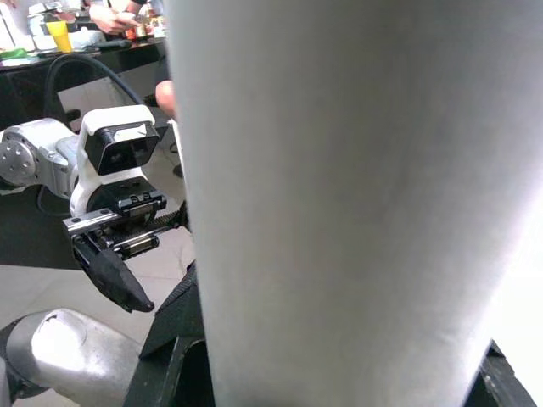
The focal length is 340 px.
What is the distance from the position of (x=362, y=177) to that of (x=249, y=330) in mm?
32

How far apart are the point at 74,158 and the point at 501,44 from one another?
0.959 feet

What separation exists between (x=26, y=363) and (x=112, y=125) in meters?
0.26

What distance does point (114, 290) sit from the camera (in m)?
0.22

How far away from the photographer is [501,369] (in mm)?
62

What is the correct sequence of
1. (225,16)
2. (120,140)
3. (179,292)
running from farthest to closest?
(120,140)
(179,292)
(225,16)

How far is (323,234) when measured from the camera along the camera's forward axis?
48 mm

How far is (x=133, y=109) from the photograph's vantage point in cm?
22.9

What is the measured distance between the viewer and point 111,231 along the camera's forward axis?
23.9 centimetres

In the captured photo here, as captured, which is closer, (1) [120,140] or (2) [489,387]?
(2) [489,387]

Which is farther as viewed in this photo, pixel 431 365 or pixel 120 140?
pixel 120 140

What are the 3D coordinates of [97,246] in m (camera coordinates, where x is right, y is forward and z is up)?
(-0.114, 0.223, -0.030)

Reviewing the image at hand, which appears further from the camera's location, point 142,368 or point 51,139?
point 51,139

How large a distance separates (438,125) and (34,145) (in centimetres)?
33.5

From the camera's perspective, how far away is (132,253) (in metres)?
0.24

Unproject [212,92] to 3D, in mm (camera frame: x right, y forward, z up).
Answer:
(-8, 46, 15)

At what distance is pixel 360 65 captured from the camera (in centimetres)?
4.0

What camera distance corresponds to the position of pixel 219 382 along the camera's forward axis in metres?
0.06

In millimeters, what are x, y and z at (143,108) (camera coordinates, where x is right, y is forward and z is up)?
(-88, 233, 63)

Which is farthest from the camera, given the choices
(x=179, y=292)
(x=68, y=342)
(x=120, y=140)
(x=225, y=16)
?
(x=68, y=342)

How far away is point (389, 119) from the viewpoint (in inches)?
1.63

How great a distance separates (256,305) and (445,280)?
1.13 inches

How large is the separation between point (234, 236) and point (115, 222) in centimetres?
21.0
